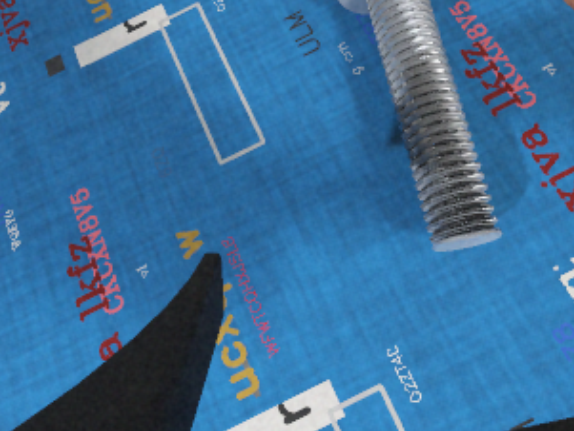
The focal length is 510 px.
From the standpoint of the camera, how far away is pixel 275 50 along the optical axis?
0.188 metres

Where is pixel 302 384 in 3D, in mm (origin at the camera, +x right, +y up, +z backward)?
(5, -50, -161)

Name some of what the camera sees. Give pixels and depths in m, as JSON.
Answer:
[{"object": "bolt", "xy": [416, 65], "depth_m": 0.147}]

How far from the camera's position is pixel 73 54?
203 mm

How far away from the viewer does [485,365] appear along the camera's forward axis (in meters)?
0.154

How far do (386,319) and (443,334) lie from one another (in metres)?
0.017

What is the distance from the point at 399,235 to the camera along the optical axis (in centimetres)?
16.6

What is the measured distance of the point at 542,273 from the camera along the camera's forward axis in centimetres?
15.6

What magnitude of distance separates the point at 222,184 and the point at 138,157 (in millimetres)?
34

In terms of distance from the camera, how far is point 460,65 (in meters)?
0.174

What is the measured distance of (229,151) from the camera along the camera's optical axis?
182 millimetres

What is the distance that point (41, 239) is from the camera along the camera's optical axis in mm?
187

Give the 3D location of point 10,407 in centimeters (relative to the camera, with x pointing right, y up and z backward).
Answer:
(-9.0, -6.1, -17.6)
